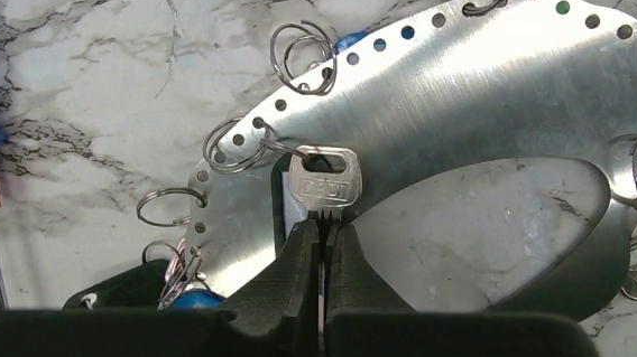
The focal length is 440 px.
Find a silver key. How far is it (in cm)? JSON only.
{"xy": [325, 194], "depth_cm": 14.7}
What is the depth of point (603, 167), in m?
0.14
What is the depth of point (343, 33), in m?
0.15
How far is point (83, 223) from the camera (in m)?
0.17
